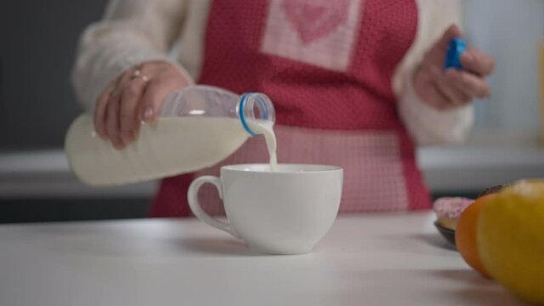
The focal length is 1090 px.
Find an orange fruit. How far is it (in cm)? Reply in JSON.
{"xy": [471, 234], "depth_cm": 81.3}
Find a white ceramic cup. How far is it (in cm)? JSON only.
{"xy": [274, 205], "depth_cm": 89.2}
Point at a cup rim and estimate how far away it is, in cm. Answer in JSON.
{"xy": [280, 170], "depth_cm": 98.8}
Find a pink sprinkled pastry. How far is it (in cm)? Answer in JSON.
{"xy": [450, 210], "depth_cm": 95.4}
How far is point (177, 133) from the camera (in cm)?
105.7
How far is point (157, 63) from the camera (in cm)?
113.0
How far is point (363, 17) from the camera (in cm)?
123.4
